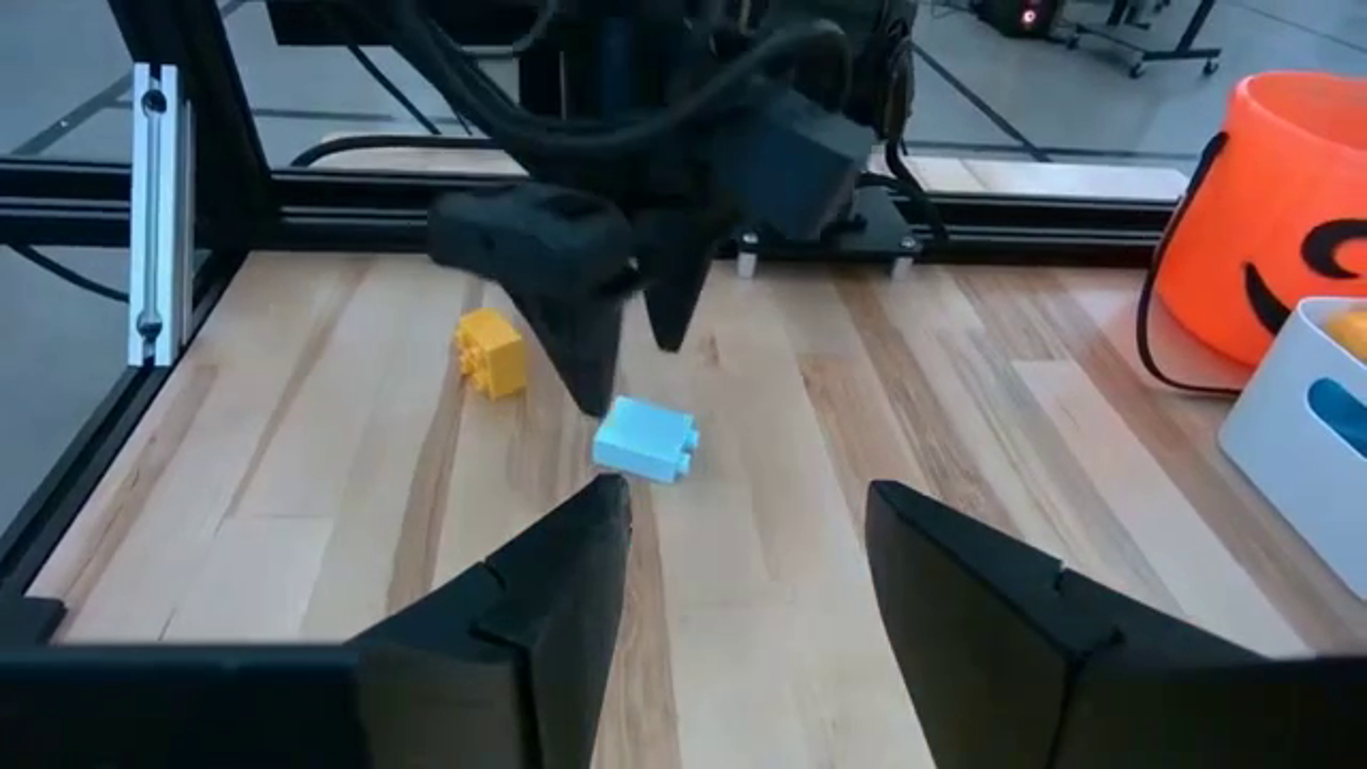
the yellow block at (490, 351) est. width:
3.4 centimeters.
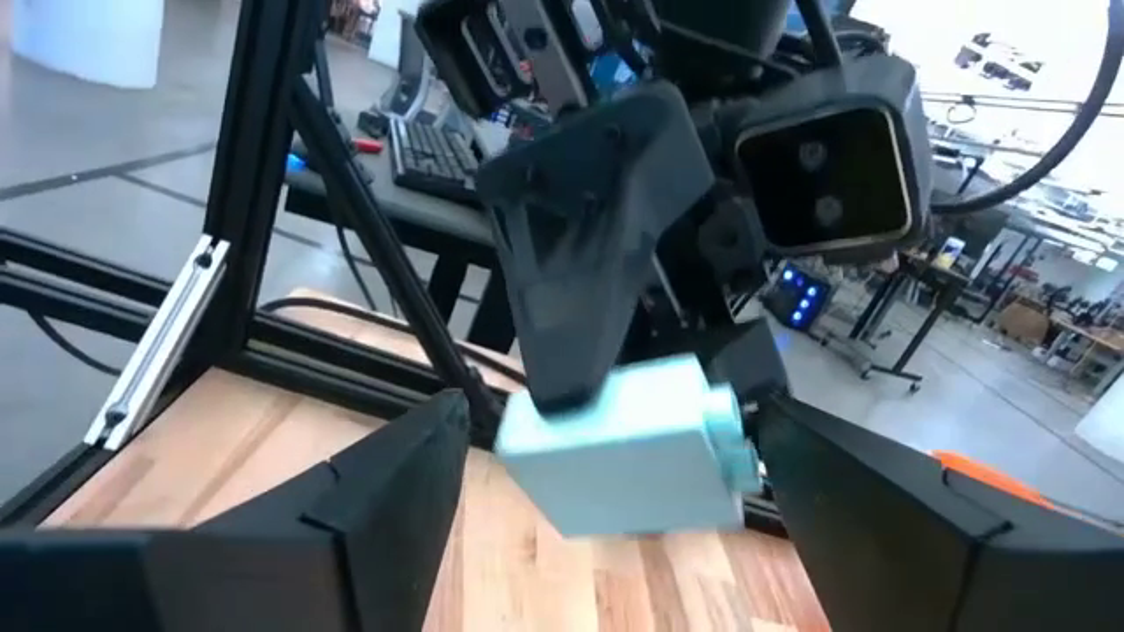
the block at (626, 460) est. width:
4.3 centimeters.
